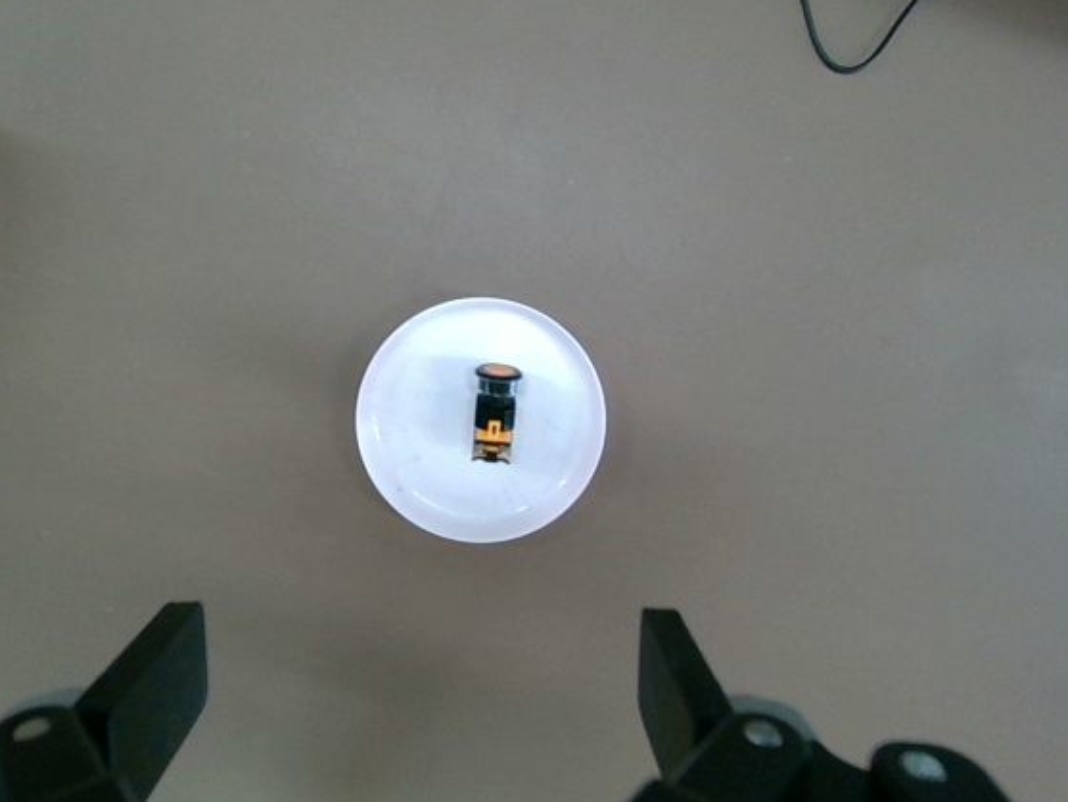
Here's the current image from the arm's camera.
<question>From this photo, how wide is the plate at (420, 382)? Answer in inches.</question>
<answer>7.3 inches</answer>
